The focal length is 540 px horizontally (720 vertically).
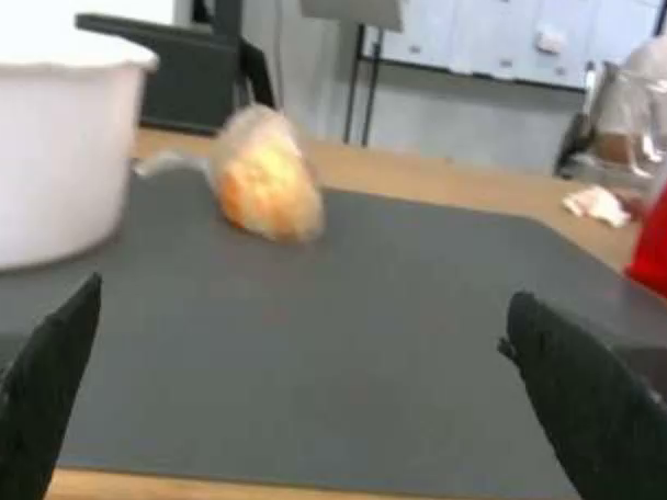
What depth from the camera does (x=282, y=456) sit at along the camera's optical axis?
221mm

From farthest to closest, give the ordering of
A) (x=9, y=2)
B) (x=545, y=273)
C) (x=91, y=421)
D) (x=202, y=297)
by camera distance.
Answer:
(x=9, y=2) > (x=545, y=273) > (x=202, y=297) > (x=91, y=421)

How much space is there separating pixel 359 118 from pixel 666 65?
144.8cm

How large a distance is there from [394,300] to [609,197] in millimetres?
482

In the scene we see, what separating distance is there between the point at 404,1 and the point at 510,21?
1.477 metres

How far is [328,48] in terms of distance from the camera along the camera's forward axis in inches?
121.13

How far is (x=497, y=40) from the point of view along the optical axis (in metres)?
3.076

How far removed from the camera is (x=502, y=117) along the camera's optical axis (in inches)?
132.77

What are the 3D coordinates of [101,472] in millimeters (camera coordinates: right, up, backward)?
(-87, -63, -188)

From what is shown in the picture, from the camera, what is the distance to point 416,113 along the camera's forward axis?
3251 millimetres

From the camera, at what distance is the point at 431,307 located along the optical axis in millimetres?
384

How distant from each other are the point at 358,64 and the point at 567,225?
2351mm

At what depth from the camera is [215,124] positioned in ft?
2.317

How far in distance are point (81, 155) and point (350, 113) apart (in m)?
2.647

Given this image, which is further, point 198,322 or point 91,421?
point 198,322

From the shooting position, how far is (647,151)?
0.776 meters

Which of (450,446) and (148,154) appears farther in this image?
(148,154)

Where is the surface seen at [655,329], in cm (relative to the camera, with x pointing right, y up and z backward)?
(24.3, -4.7, -43.8)

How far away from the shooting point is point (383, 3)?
1840 mm

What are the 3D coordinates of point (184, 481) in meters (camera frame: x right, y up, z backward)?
(-0.057, -0.067, -0.196)

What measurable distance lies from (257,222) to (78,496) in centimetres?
24.9

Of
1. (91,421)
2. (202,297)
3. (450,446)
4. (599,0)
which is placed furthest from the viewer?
(599,0)

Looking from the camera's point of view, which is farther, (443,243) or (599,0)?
(599,0)
